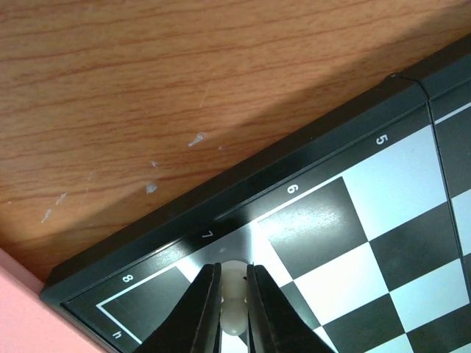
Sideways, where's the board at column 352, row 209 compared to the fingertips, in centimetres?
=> Right by 4.1 centimetres
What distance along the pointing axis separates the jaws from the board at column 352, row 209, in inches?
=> 0.5 inches
